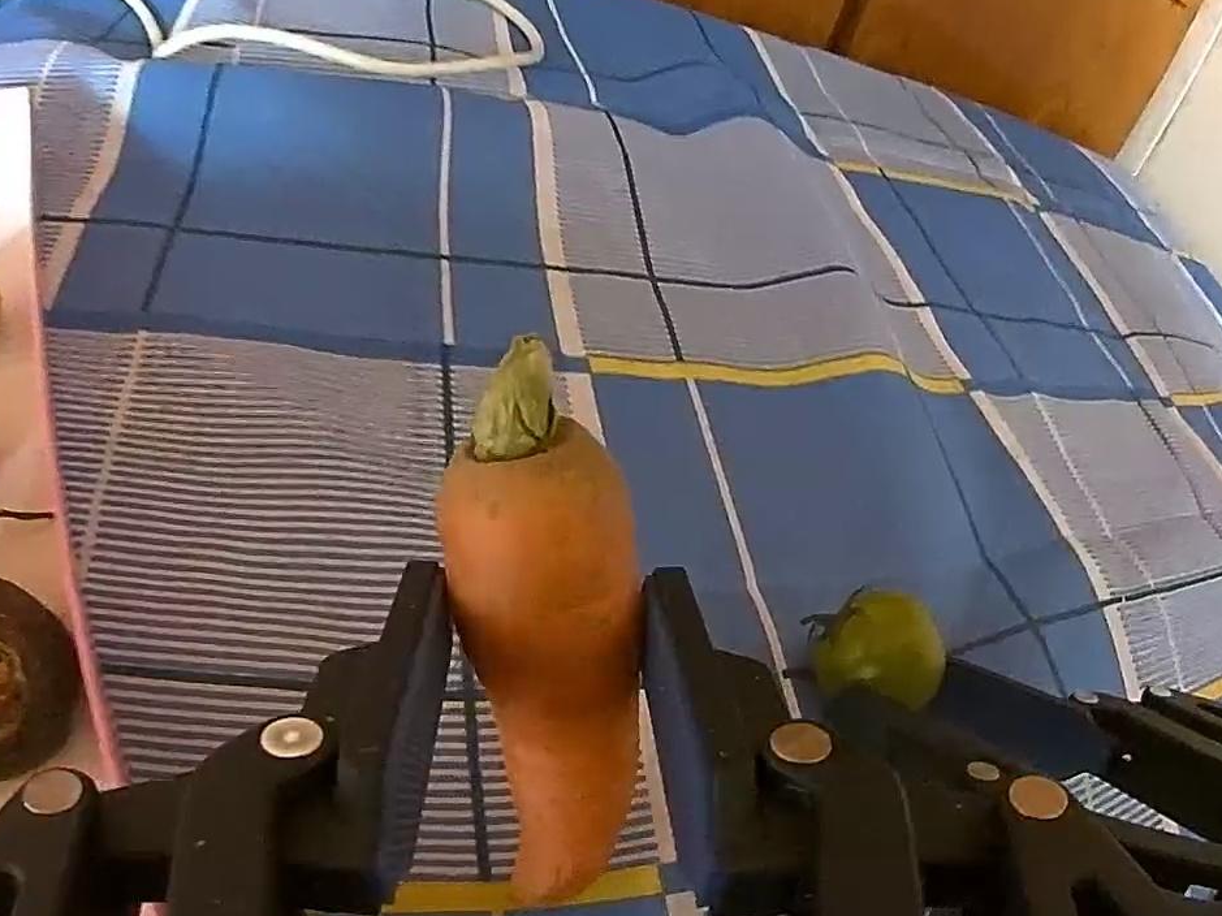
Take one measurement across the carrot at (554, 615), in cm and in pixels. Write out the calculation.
True size ≈ 2.6 cm
Edges: (459, 630), (639, 602)
Size in pixels = √((639 - 459)² + (630 - 602)²) = 182 px
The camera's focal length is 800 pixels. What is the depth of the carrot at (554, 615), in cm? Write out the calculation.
Depth = focal length × true size / size in pixels = 800 × 2.6 / 182 = 11.4 cm
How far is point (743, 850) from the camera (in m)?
0.065
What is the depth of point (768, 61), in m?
0.451
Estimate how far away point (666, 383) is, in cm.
25.7
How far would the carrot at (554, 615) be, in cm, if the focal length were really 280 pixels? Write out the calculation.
Depth = focal length × true size / size in pixels = 280 × 2.6 / 182 = 4.0 cm
